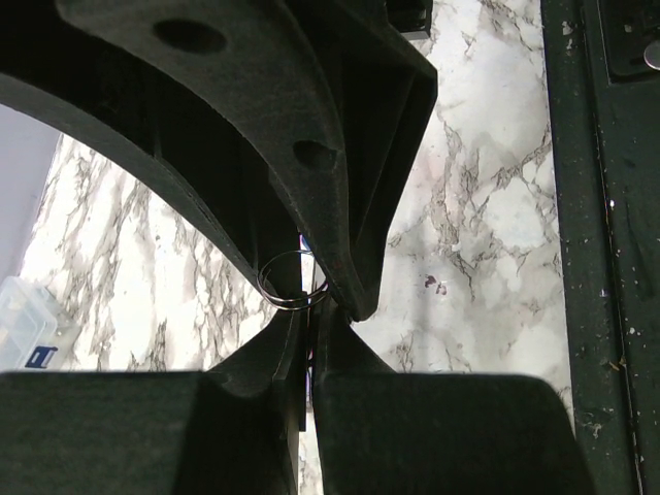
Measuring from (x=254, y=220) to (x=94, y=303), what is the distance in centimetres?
46.6

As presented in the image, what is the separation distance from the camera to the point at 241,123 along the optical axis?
0.219 ft

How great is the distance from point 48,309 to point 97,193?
17.4 cm

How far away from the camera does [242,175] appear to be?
0.117 metres

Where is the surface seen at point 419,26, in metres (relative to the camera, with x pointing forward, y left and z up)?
(0.105, -0.023, 0.059)

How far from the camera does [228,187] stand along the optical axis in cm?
11.0

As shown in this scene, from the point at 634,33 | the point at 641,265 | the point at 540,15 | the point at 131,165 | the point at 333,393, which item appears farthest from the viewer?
the point at 540,15

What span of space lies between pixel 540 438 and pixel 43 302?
580 mm

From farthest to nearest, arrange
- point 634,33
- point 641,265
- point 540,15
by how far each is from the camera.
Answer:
point 540,15 > point 634,33 > point 641,265

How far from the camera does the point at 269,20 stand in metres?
0.043

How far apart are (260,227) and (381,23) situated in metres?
0.071

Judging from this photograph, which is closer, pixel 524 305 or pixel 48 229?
pixel 524 305

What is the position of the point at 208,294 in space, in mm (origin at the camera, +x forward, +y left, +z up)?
(417, 129, -43)

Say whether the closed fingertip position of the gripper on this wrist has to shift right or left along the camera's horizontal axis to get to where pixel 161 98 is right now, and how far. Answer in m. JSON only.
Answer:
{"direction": "left", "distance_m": 0.031}

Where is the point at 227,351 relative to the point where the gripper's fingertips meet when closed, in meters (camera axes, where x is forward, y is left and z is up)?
(0.237, 0.095, -0.075)

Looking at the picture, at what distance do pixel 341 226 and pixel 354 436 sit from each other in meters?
0.068

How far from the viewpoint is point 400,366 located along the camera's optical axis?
12.25 inches

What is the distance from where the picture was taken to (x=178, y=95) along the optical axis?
0.092m

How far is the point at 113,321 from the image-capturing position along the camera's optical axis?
0.469 metres

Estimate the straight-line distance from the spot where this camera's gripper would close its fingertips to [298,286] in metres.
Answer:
0.009

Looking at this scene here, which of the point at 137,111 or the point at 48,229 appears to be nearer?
the point at 137,111

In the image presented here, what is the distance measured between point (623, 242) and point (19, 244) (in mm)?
756

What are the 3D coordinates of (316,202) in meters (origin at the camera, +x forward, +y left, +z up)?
(0.088, 0.004, 0.011)

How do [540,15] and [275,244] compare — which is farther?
[540,15]

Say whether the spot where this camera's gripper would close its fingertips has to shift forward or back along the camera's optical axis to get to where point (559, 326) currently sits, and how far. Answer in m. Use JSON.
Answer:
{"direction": "forward", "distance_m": 0.123}

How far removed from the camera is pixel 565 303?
0.278m

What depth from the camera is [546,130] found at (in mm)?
315
